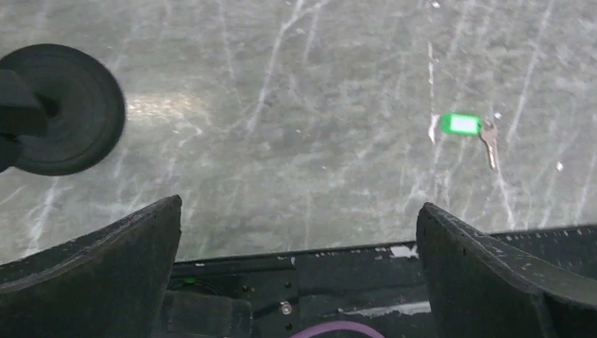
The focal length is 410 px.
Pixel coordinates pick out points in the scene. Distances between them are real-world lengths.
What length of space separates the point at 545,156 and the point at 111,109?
470 mm

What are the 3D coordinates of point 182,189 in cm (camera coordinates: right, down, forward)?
(-10.6, 1.9, 38.0)

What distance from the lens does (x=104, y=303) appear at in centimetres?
9.8

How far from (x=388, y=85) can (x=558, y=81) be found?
0.739 ft

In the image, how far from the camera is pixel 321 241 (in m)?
0.410

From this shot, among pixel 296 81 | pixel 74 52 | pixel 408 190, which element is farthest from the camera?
pixel 408 190

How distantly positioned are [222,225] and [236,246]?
2.5 cm

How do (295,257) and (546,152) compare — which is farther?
(546,152)

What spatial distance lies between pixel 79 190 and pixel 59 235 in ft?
0.138

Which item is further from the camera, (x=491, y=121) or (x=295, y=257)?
(x=491, y=121)

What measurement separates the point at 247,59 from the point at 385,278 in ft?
0.862

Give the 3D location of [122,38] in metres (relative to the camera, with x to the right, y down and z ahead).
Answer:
(-0.157, -0.117, 0.365)

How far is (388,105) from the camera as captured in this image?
42.4cm

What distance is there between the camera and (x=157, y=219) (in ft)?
0.422

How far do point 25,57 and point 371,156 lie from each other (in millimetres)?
320

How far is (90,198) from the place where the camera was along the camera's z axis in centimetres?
36.2

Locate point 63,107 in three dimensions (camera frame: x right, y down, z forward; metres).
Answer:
(-0.194, -0.051, 0.342)

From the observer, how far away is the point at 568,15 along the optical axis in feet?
1.561

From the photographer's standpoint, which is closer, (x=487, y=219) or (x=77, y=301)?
(x=77, y=301)

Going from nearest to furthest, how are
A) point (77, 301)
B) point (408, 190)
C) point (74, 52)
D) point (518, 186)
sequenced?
point (77, 301), point (74, 52), point (408, 190), point (518, 186)

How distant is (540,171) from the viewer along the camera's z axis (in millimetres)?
470

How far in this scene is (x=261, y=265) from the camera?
395 millimetres

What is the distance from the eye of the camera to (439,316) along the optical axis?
121 mm
